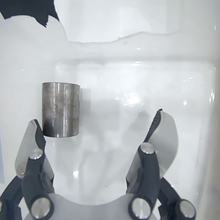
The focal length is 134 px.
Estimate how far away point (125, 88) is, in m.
0.143
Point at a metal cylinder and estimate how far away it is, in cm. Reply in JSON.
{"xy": [61, 110], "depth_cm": 12.1}
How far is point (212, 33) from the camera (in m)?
0.122
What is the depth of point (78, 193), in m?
0.165
